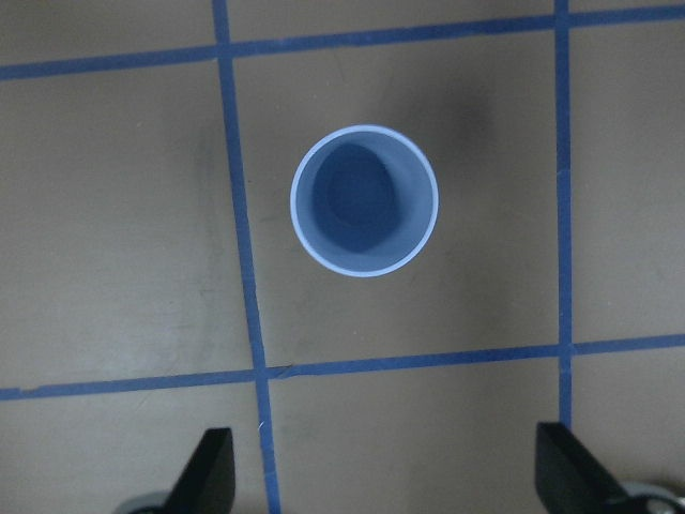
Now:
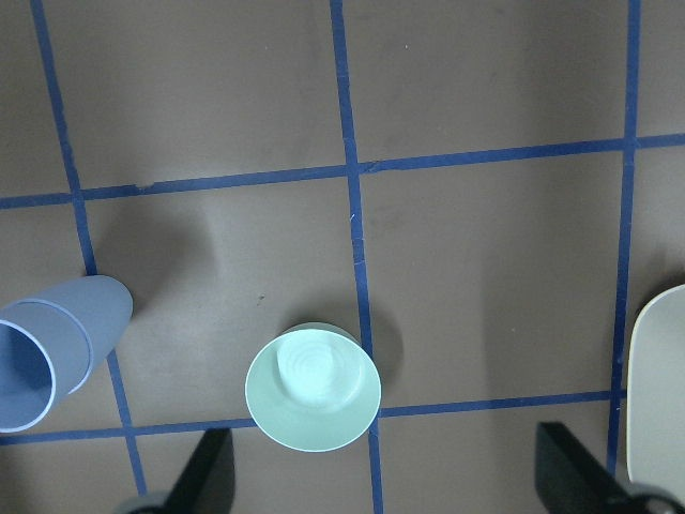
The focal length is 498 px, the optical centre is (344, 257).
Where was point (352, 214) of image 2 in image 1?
[261, 422]
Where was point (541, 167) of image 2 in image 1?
[469, 374]
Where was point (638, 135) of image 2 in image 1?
[574, 341]
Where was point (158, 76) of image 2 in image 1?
[41, 275]
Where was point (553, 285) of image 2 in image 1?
[489, 497]
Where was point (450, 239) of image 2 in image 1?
[371, 448]
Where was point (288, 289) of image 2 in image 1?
hidden
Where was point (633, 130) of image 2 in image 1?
[568, 336]
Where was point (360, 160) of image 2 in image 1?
[269, 364]
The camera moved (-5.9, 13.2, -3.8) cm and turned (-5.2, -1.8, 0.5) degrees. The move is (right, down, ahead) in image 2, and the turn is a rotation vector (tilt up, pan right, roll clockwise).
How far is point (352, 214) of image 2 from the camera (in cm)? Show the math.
In image 1: (261, 422)
Lens distortion: small
With the camera's turn undone = (261, 422) rotated by (5.2, 1.8, -0.5) degrees = (280, 373)
Shift in y = 373 - 214 = 159 px
Pixels from centre = 373 - 257 = 116 px
Depth = (focal length × move down - pixels from centre × move ahead) / shift = (498 × 13.2 - 116 × (-3.8)) / 159 = (6573.6 - (-440.8)) / 159 = 7014.4 / 159 = 44.1 cm
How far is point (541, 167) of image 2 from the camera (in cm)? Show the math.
In image 1: (469, 374)
Lens distortion: small
With the camera's turn undone = (469, 374) rotated by (5.2, 1.8, -0.5) degrees = (484, 327)
Shift in y = 327 - 167 = 160 px
Pixels from centre = 327 - 257 = 70 px
Depth = (focal length × move down - pixels from centre × move ahead) / shift = (498 × 13.2 - 70 × (-3.8)) / 160 = (6573.6 - (-266)) / 160 = 6839.6 / 160 = 42.7 cm
